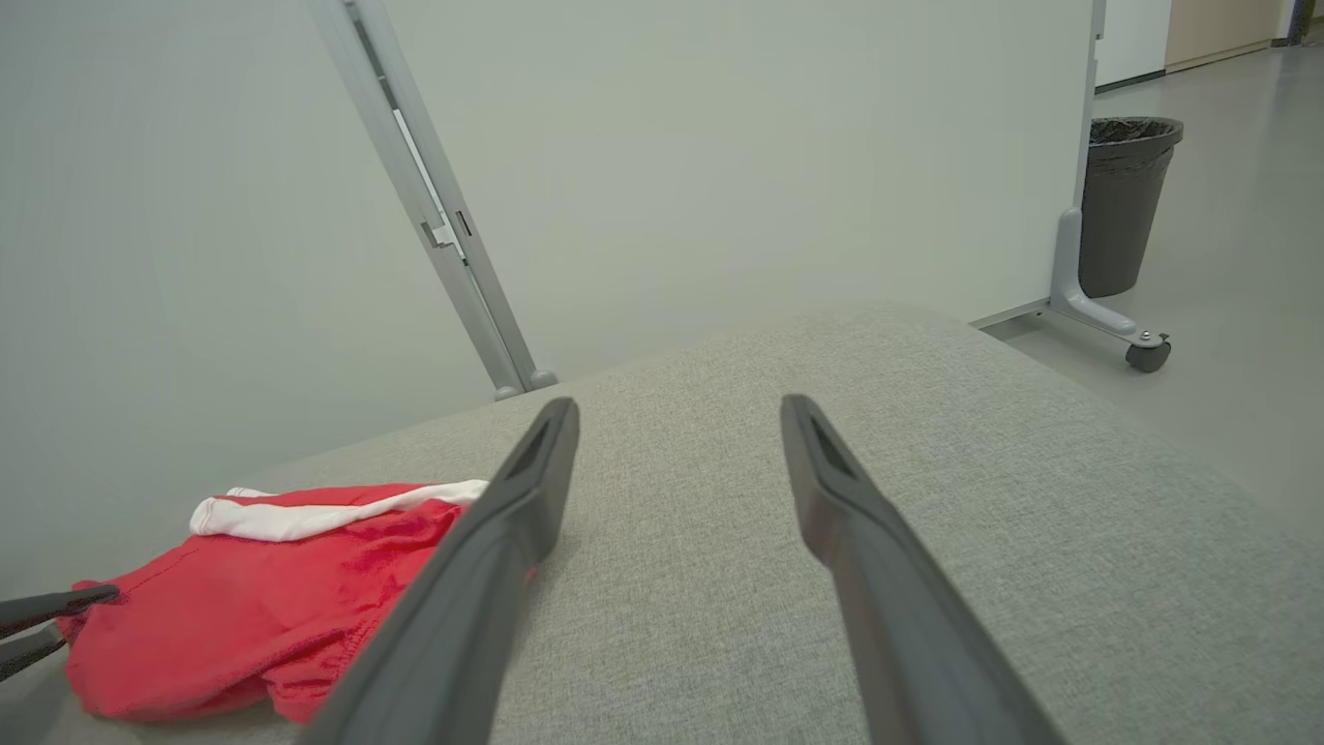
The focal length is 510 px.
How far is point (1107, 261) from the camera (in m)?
0.909
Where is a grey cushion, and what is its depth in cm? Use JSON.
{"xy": [1142, 588], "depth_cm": 18.1}
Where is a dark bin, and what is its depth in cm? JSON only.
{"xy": [1133, 141], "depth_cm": 79.2}
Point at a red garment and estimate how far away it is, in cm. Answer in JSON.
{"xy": [241, 622], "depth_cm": 24.9}
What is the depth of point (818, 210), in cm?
73.6
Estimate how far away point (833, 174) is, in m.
0.717
